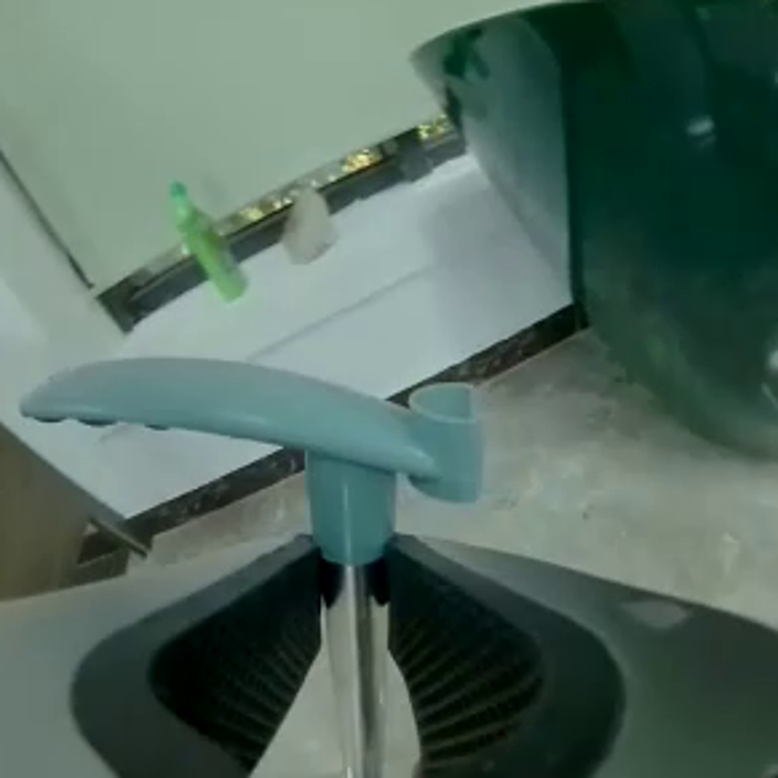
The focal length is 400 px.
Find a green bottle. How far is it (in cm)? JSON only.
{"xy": [201, 239], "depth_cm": 70.3}
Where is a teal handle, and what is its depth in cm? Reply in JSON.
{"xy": [343, 490], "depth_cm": 10.0}
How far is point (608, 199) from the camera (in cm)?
28.3
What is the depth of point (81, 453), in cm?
79.6
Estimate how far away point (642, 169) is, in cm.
23.2
